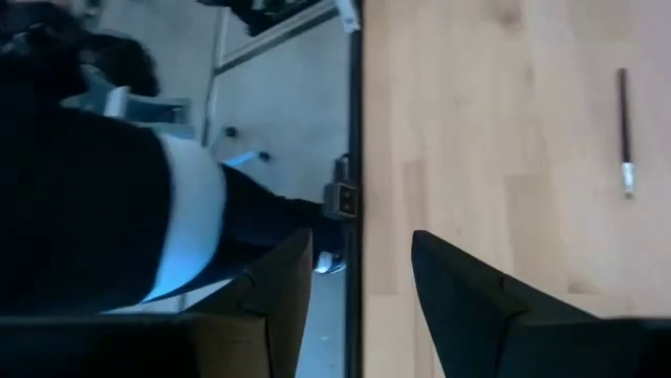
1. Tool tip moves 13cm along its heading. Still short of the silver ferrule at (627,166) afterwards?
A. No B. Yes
B.
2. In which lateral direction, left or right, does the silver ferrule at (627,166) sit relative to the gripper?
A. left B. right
B.
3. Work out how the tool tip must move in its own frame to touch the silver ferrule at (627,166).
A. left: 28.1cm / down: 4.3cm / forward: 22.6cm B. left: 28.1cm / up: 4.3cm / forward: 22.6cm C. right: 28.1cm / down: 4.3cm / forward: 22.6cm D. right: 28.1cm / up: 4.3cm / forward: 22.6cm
C.
